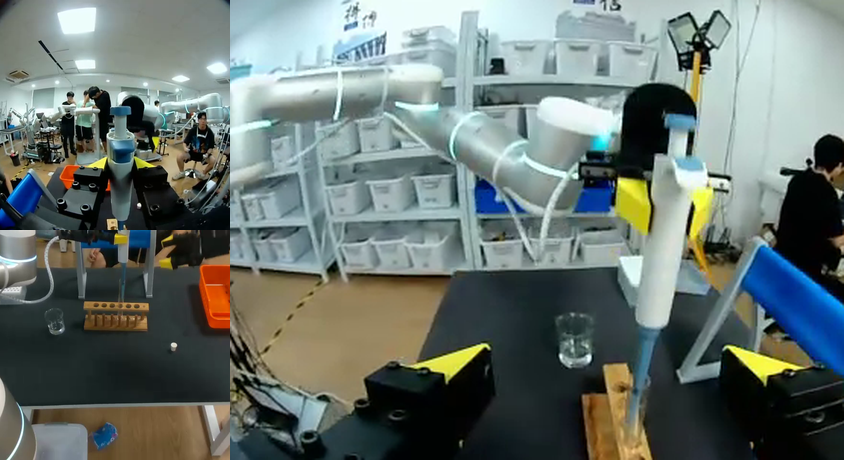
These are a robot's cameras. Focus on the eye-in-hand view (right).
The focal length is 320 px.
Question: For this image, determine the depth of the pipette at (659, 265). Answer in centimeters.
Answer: The depth of the pipette at (659, 265) is 19.0 cm.

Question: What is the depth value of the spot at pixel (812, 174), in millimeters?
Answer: The distance between the lens and the spot at pixel (812, 174) is 1240 mm.

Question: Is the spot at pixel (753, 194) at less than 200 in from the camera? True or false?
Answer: True

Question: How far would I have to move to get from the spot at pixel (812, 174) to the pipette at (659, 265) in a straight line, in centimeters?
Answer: In the real scene, the spot at pixel (812, 174) and the pipette at (659, 265) are separated by 177.4 cm, point to point.

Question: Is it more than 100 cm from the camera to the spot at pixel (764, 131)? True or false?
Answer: True

